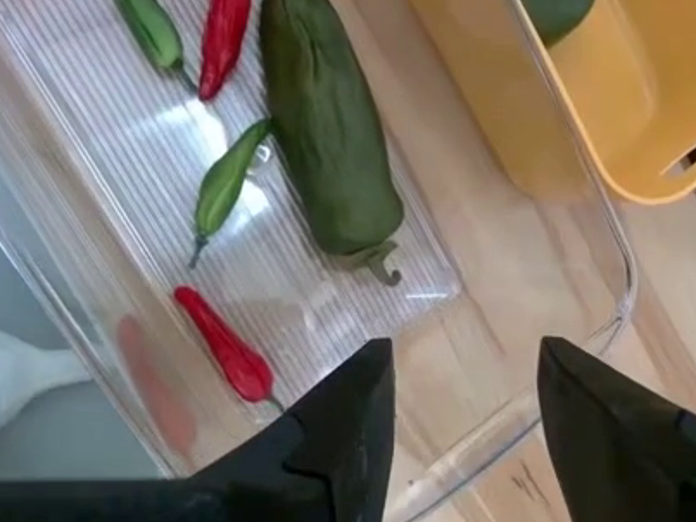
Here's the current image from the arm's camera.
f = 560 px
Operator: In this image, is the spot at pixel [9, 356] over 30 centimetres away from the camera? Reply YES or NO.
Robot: NO
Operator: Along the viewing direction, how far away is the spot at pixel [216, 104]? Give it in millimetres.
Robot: 245 millimetres
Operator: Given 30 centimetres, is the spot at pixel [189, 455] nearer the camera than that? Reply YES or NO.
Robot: YES
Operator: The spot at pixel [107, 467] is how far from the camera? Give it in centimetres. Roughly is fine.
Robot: 22 centimetres
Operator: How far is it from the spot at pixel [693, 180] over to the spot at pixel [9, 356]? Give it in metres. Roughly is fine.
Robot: 0.27 metres
